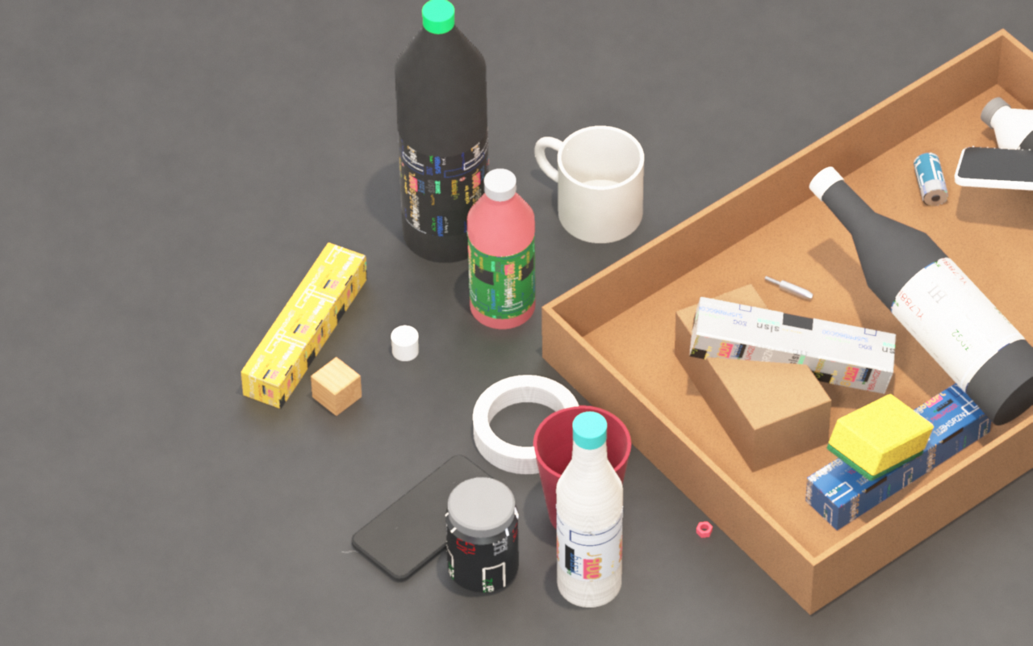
The depth of the phone near (415, 522) is three hundred ninety-two centimetres.
Relative to the camera, the plug near (792, 288) sits at a depth of four hundred ten centimetres.
The distance from the camera to the jar near (482, 534) is three hundred eighty centimetres.
